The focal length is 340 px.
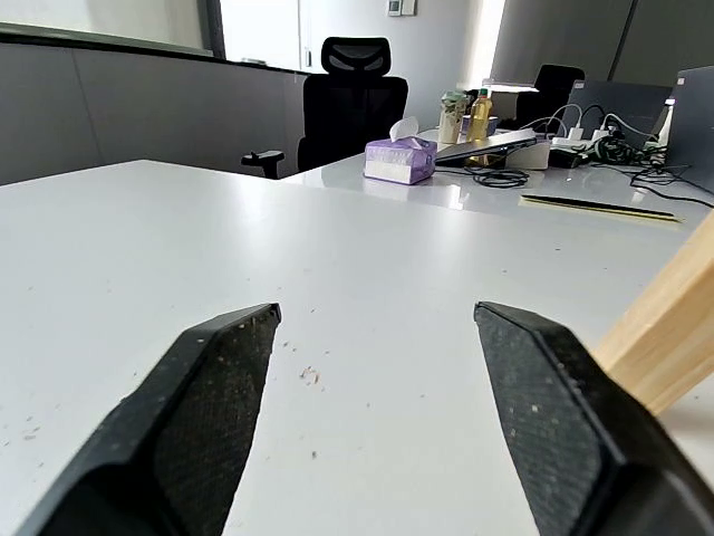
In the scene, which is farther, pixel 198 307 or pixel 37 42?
pixel 37 42

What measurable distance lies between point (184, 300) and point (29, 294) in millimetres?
105

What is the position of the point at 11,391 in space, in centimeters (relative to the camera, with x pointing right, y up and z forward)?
(-17.3, -4.9, 16.1)

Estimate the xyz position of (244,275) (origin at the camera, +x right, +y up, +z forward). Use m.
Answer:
(-0.101, 0.012, 0.274)

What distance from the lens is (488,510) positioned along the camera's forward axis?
0.127m

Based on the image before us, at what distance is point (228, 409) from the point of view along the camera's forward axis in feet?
0.229

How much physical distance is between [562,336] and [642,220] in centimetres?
56.0

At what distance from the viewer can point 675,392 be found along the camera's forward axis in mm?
134

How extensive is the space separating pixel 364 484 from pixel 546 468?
9.0 centimetres

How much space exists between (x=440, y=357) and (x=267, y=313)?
13.1cm

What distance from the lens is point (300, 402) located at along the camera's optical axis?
167 millimetres

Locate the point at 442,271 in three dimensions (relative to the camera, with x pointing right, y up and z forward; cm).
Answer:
(6.5, 1.7, 30.2)

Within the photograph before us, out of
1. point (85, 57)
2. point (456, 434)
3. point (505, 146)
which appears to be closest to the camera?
point (456, 434)

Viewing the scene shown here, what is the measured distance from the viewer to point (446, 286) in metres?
0.280

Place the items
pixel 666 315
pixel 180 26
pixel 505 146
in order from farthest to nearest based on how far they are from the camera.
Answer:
1. pixel 180 26
2. pixel 505 146
3. pixel 666 315

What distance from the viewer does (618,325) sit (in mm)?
147

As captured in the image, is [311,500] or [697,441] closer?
[311,500]

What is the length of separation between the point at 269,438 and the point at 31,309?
19.4 cm

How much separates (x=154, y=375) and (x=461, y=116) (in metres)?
1.239

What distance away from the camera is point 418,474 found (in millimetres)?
138

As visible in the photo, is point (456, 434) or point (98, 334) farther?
point (98, 334)

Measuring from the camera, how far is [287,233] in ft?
1.183

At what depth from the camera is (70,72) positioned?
0.936m
